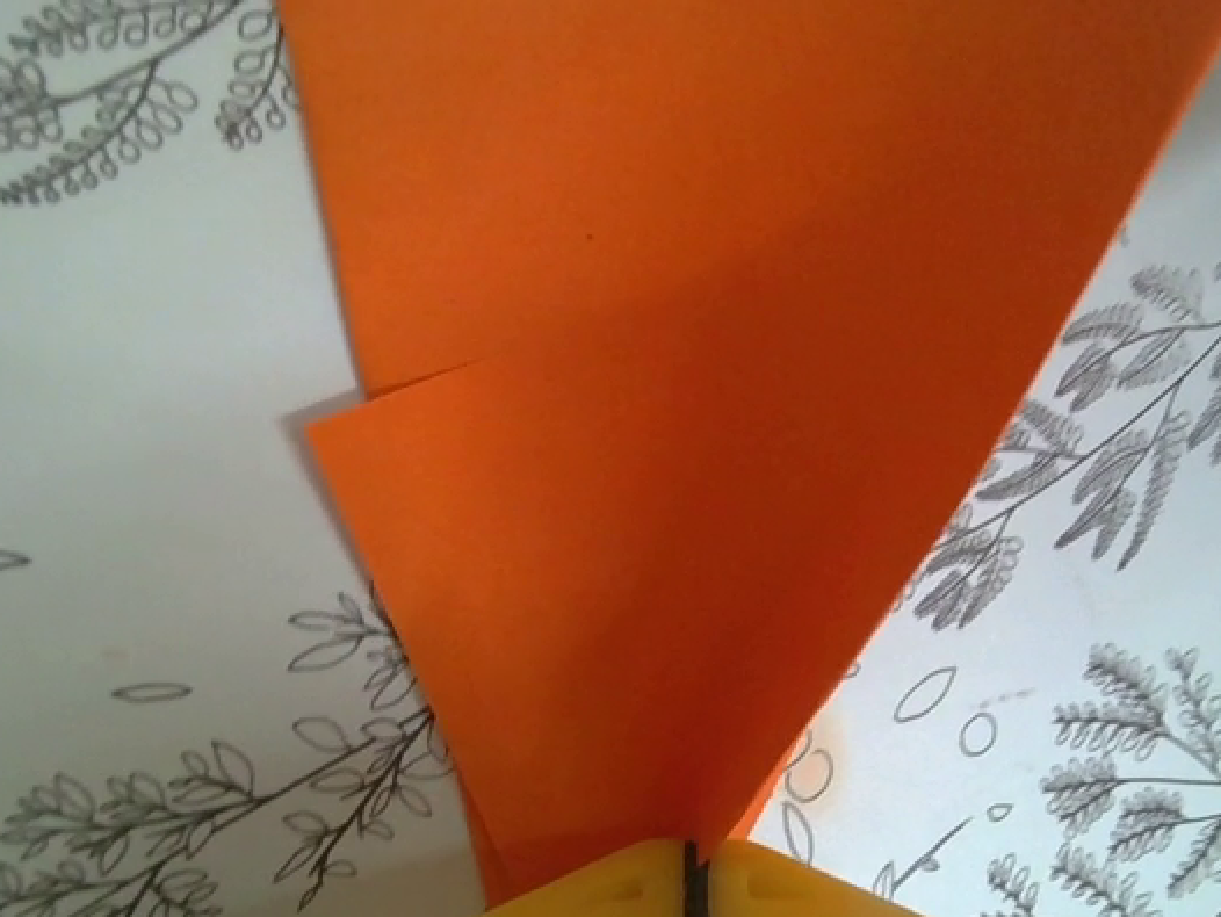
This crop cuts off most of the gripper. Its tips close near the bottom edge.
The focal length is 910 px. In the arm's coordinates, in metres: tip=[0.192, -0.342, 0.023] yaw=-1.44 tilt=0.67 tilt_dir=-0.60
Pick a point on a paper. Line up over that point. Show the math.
Paper: at (716, 416)
Going straight down, the gripper lands at: (657, 861)
Gap right in the image ≈ 0.007 m
Gap up in the image ≈ 0.050 m
Image right, in the arm's axes = (cos(yaw), sin(yaw)) = (cos(-1.44), sin(-1.44)) = (0.130, -0.991)
Image up, in the arm's axes = (-sin(yaw), cos(yaw)) = (0.991, 0.130)
Move = gap right · image right + gap up · image up = 0.007 · (0.130, -0.991) + 0.050 · (0.991, 0.130) = (0.050, 0.000) m
New position = tip + move = (0.192, -0.342) + (0.050, 0.000) = (0.242, -0.342) m
Distance to move = √(0.050² + 0.000²) = 0.050 m
Lined up already (within 0.02 m)? 0.050 ≥ 0.02, so no
